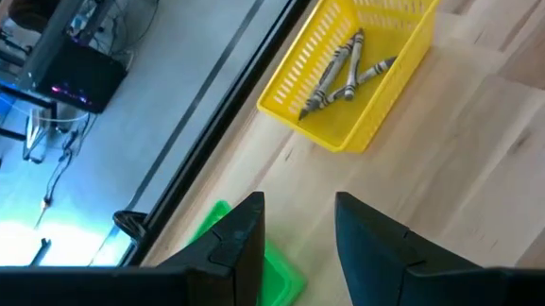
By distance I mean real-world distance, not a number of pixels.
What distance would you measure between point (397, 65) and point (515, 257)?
0.160 m

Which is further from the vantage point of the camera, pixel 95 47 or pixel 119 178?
pixel 95 47

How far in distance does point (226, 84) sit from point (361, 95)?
1616 millimetres

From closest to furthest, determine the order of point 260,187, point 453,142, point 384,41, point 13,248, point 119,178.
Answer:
point 453,142 → point 384,41 → point 260,187 → point 119,178 → point 13,248

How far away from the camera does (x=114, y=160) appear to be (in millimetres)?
2342

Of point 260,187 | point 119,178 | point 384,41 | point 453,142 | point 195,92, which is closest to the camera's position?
point 453,142

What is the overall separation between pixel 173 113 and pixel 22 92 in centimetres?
183.9

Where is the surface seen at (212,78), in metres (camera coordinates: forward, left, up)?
(1.948, 0.384, 0.470)

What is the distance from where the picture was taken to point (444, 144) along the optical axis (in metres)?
0.253

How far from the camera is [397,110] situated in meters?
0.286

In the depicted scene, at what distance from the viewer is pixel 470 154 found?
24.1 cm

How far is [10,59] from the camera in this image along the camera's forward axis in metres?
2.804

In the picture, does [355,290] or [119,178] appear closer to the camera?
[355,290]

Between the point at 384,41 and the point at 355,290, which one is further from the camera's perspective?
the point at 384,41

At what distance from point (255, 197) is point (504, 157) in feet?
0.729

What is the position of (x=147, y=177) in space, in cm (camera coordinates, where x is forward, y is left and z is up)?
(203.3, 82.8, -16.0)

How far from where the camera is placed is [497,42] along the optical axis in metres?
0.254

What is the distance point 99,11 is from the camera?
111.04 inches

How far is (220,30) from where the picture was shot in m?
2.049

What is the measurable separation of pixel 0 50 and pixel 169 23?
1.639 m

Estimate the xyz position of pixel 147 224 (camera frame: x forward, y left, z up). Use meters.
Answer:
(0.421, 0.172, -0.098)

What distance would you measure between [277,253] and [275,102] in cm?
15.2

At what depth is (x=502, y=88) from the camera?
0.792ft
